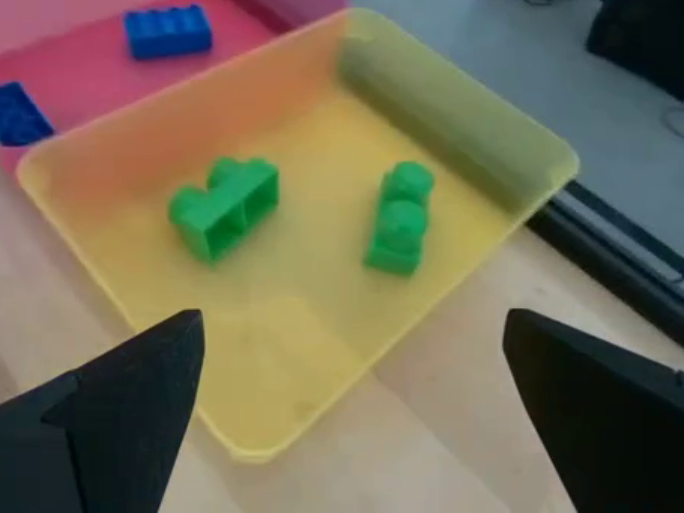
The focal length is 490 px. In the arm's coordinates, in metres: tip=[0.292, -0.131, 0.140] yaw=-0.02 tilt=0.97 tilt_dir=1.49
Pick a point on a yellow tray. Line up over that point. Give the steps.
Yellow tray: at (340, 101)
Where the gripper would land: (300, 462)
Error right in the picture ≈ 0.027 m
Error up in the picture ≈ 0.257 m
Picture right, in the arm's axes = (cos(yaw), sin(yaw)) = (cos(-0.02), sin(-0.02)) = (1.000, -0.020)
Picture up, in the arm's axes = (-sin(yaw), cos(yaw)) = (0.020, 1.000)
Move = error right * picture right + error up * picture up = 0.027 * (1.000, -0.020) + 0.257 * (0.020, 1.000) = (0.032, 0.256) m
Target = tip + move = (0.292, -0.131) + (0.032, 0.256) = (0.324, 0.125) m
Length of the move = sqrt(0.032^2 + 0.256^2) = 0.258 m
Lined up already (within 0.02 m)? 0.258 >= 0.02, so no
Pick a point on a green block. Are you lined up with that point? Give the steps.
Green block: at (217, 214)
Where the gripper would land: (300, 462)
Error right in the picture ≈ -0.050 m
Error up in the picture ≈ 0.117 m
Picture right, in the arm's axes = (cos(yaw), sin(yaw)) = (cos(-0.02), sin(-0.02)) = (1.000, -0.020)
Picture up, in the arm's axes = (-sin(yaw), cos(yaw)) = (0.020, 1.000)
Move = error right * picture right + error up * picture up = -0.050 * (1.000, -0.020) + 0.117 * (0.020, 1.000) = (-0.048, 0.118) m
Target = tip + move = (0.292, -0.131) + (-0.048, 0.118) = (0.244, -0.013) m
Length of the move = sqrt((-0.048)^2 + 0.118^2) = 0.127 m
Lined up (within 0.02 m)? 0.127 >= 0.02, so no
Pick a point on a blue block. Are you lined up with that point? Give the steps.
Blue block: at (20, 127)
Where the gripper would land: (300, 462)
Error right in the picture ≈ -0.175 m
Error up in the picture ≈ 0.177 m
Picture right, in the arm's axes = (cos(yaw), sin(yaw)) = (cos(-0.02), sin(-0.02)) = (1.000, -0.020)
Picture up, in the arm's axes = (-sin(yaw), cos(yaw)) = (0.020, 1.000)
Move = error right * picture right + error up * picture up = -0.175 * (1.000, -0.020) + 0.177 * (0.020, 1.000) = (-0.171, 0.180) m
Target = tip + move = (0.292, -0.131) + (-0.171, 0.180) = (0.121, 0.049) m
Length of the move = sqrt((-0.171)^2 + 0.180^2) = 0.248 m
Lined up (within 0.02 m)? 0.248 >= 0.02, so no
